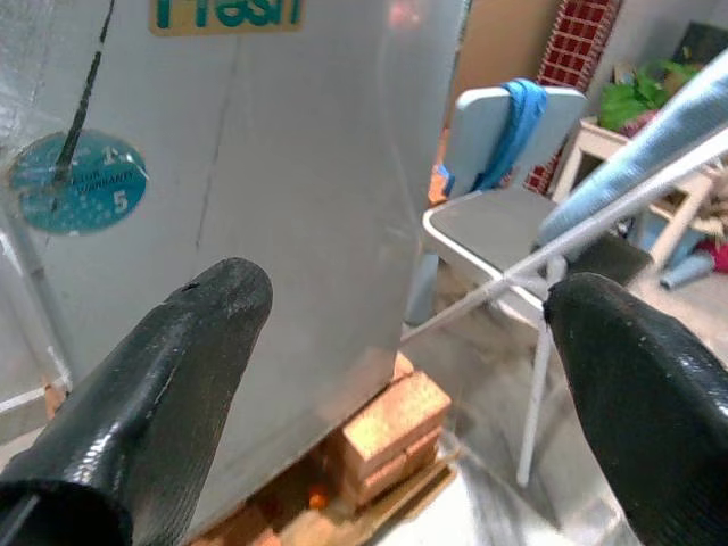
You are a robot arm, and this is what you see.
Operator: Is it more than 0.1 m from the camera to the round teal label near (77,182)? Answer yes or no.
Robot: yes
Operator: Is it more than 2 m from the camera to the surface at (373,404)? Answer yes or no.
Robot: no
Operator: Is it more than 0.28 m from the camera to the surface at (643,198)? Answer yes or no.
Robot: yes
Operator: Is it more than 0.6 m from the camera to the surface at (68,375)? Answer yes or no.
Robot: no
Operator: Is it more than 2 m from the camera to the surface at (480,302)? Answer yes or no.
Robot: no
